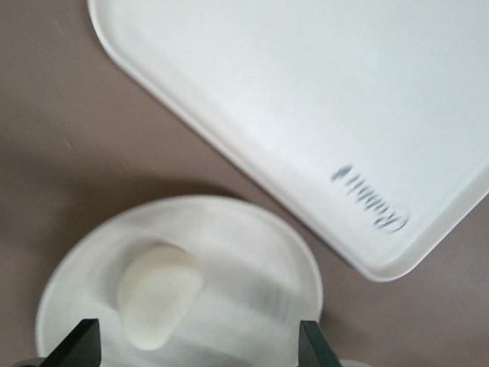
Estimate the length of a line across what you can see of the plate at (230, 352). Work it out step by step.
True span ~ 19.0 cm
Opposite edges: (39, 307), (321, 307)
Apparent span = 321 - 39 = 282 px
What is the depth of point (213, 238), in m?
0.226
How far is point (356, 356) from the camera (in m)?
0.315
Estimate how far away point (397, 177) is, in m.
0.248
